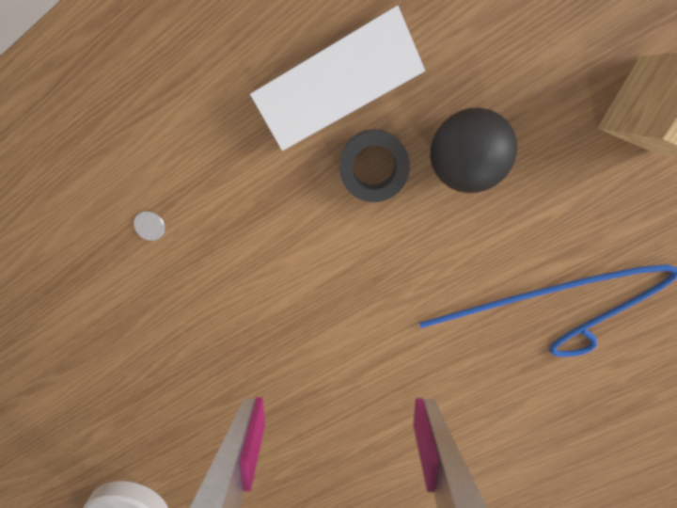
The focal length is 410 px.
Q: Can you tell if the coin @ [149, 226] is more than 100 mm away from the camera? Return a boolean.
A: true
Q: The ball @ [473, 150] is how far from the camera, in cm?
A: The camera sees the ball @ [473, 150] at a depth of 25.5 cm.
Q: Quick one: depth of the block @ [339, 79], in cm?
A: In camera coordinates, the block @ [339, 79] has a depth of 27.1 cm.
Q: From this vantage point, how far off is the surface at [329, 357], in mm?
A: In camera coordinates, the surface at [329, 357] has a depth of 382 mm.
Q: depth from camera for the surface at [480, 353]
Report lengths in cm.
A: Seen from the camera, the surface at [480, 353] lies at a depth of 37.6 cm.
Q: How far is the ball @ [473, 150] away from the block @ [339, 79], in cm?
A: The distance separating the ball @ [473, 150] and the block @ [339, 79] is roughly 9.8 cm.
